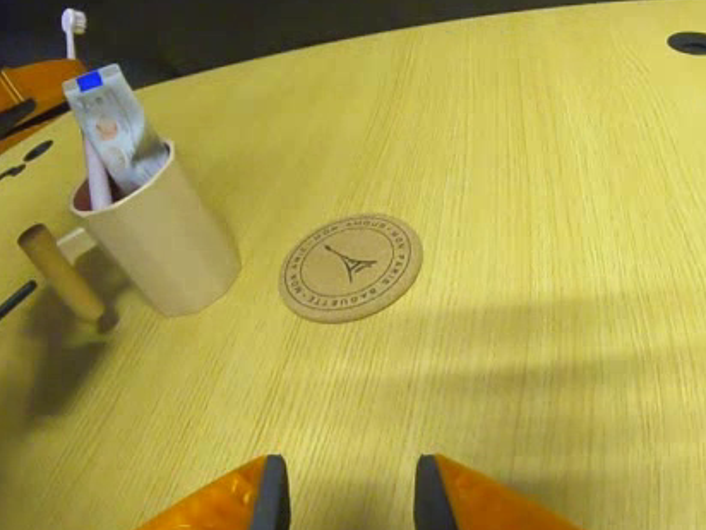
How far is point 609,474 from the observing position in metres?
0.185

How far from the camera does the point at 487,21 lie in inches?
21.68

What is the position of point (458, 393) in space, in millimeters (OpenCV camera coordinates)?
(48, 66, 240)

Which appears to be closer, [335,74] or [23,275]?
[23,275]

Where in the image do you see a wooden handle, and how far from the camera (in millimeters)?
[59,271], 315 millimeters

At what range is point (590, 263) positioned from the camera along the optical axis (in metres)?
0.270

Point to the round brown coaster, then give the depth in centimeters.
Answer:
[352,266], 32.8 centimeters

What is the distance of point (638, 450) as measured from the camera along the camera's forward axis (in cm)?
18.7

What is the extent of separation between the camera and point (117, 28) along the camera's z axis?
629 millimetres

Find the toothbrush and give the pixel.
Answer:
(74, 23)

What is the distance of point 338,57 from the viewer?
60.5 centimetres

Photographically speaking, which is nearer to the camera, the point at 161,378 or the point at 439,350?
the point at 439,350

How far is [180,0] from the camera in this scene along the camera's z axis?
0.585 meters

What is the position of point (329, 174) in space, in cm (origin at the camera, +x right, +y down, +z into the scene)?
(-1.8, -7.9, 41.8)

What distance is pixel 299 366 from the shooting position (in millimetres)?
283

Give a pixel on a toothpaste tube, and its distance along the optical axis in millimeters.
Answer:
(103, 112), 283 millimeters

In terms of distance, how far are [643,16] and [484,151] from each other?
30.1cm

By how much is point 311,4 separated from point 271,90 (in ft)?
0.426

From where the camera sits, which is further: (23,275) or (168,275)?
(23,275)

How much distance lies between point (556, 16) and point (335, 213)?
1.239 feet

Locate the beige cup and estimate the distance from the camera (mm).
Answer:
(168, 249), 316 mm

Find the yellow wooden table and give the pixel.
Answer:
(645,278)

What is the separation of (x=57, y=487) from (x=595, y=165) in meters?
0.396
